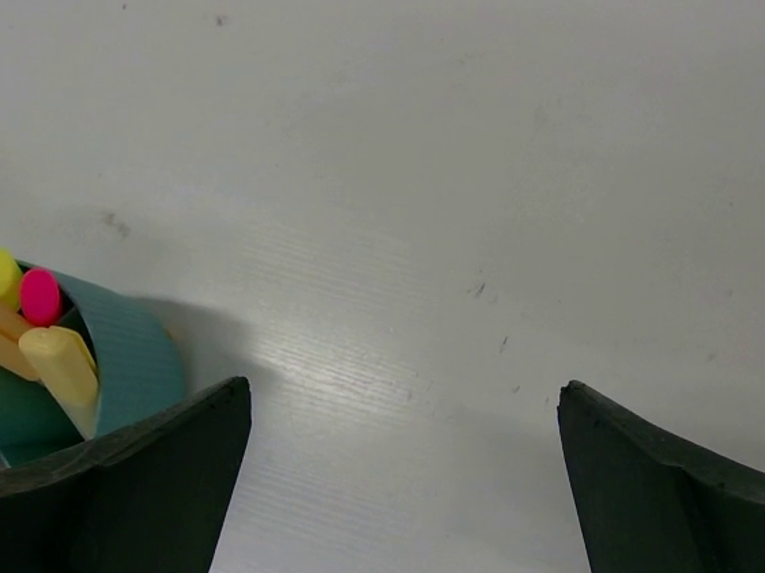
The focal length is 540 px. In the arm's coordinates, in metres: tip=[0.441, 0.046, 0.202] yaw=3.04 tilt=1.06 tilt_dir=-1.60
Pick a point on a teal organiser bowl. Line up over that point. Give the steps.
Teal organiser bowl: at (22, 422)
Spot straight below the gripper: (454, 409)
Error right in the image ~ -0.210 m
Error up in the image ~ -0.008 m
Image right, in the arm's axes = (cos(yaw), sin(yaw)) = (cos(3.04), sin(3.04)) = (-0.995, 0.101)
Image up, in the arm's axes = (-sin(yaw), cos(yaw)) = (-0.101, -0.995)
Move = error right * image right + error up * image up = -0.210 * (-0.995, 0.101) + (-0.008) * (-0.101, -0.995) = (0.210, -0.013) m
New position = tip + move = (0.441, 0.046) + (0.210, -0.013) = (0.651, 0.033) m
Distance to move = sqrt(0.210**2 + (-0.013)**2) = 0.210 m
Already lined up (within 0.02 m)? 0.210 >= 0.02, so no
